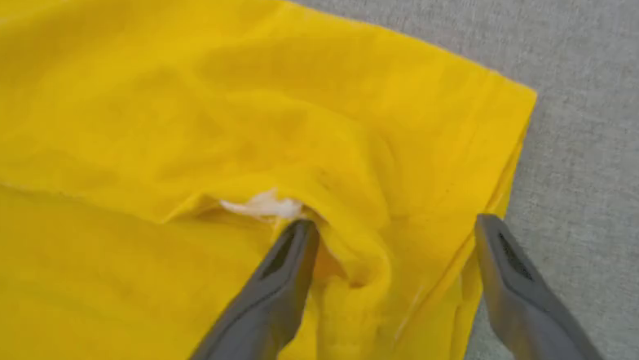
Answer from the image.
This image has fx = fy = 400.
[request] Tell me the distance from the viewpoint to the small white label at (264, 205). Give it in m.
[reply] ~0.120 meters.
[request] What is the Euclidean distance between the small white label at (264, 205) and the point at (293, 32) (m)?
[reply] ~0.058 meters.
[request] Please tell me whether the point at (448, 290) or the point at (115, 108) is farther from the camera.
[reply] The point at (115, 108).
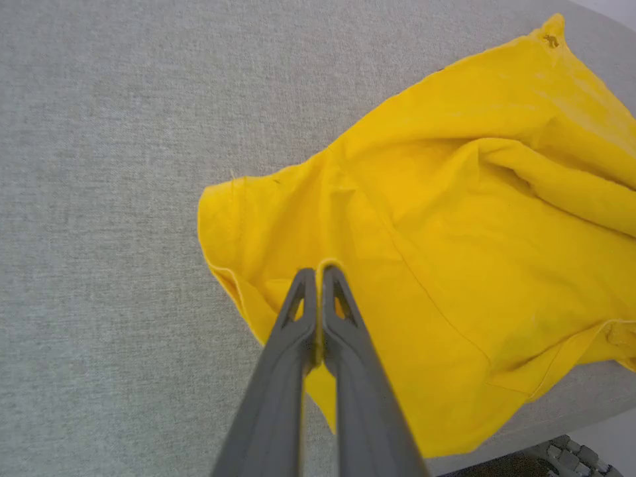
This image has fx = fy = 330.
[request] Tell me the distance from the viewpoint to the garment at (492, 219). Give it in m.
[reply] ~0.198 meters.
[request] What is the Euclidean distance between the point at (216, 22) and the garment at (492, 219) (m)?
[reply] ~0.211 meters.
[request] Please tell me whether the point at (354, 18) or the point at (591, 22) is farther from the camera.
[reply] The point at (591, 22).
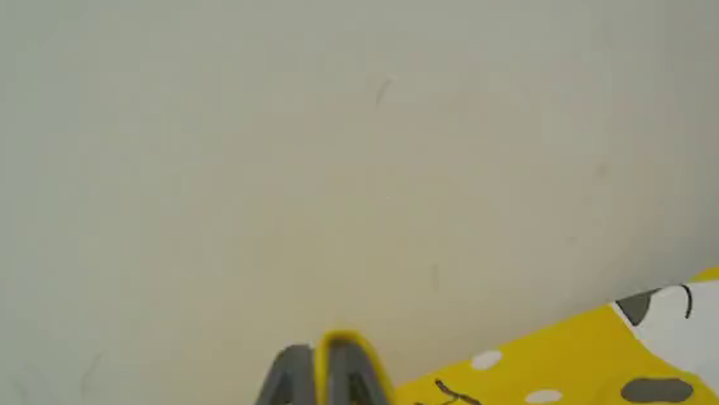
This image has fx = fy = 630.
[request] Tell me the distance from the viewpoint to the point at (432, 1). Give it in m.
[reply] ~0.323 meters.
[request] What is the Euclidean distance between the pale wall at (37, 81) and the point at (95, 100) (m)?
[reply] ~0.025 meters.
